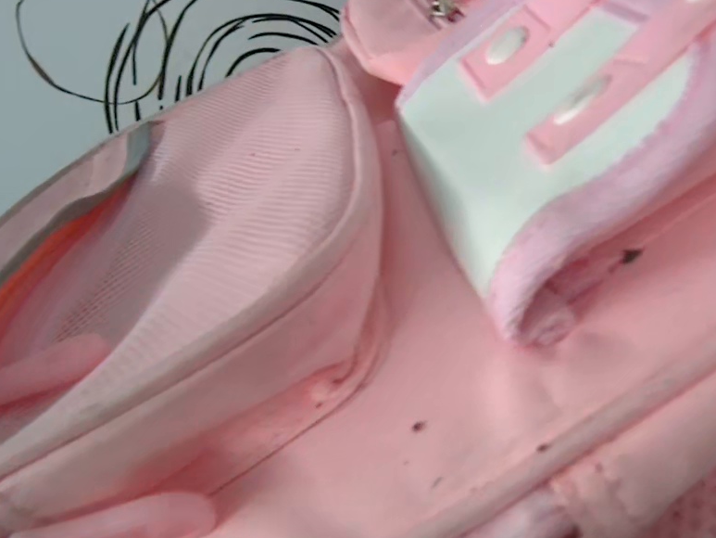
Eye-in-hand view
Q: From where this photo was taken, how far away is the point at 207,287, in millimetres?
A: approx. 149 mm
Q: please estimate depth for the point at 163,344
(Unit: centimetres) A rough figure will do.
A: approx. 14 cm
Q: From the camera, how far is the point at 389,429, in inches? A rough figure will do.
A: approx. 5 in
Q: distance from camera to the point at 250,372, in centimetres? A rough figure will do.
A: approx. 13 cm
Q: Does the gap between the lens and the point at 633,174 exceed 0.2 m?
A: nope
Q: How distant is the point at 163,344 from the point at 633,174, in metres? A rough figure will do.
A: approx. 0.09 m
